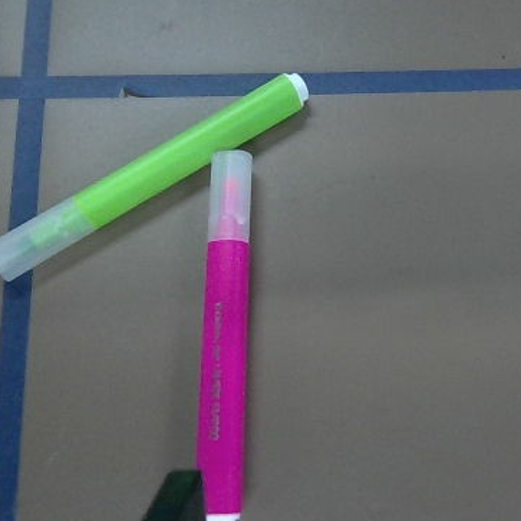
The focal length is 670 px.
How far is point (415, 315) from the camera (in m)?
0.250
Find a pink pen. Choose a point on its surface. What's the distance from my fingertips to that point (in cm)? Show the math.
Where the fingertips would meet: pixel (397, 485), depth ~ 16.0 cm
Pink pen: pixel (223, 373), depth ~ 22.7 cm
Forward = object depth - fingertip depth = 22.7 - 16.0 = 6.7 cm
Right of the fingertips ~ -5.4 cm
Down from the fingertips ~ -1.4 cm
Distance = sqrt(forward**2 + right**2 + down**2) = sqrt(6.7**2 + (-5.4)**2 + (-1.4)**2) = 8.7 cm
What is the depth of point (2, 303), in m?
0.242
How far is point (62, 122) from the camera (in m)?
0.264
